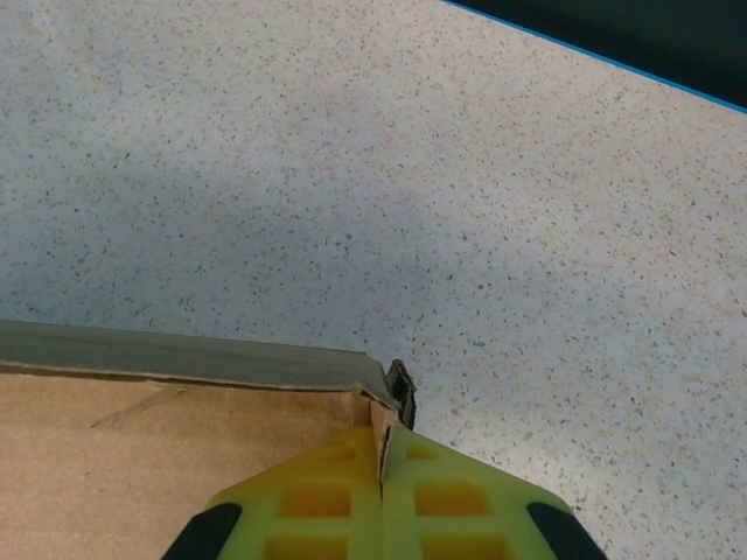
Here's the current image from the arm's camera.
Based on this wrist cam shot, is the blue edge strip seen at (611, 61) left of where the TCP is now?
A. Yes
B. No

B.

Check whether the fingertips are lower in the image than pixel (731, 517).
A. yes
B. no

B.

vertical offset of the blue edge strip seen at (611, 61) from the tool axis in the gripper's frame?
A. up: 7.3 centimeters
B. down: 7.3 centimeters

A.

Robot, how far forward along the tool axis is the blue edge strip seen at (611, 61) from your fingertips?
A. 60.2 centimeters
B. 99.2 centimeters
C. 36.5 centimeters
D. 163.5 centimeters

C.

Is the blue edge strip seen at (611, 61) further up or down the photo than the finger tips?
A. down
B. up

B.

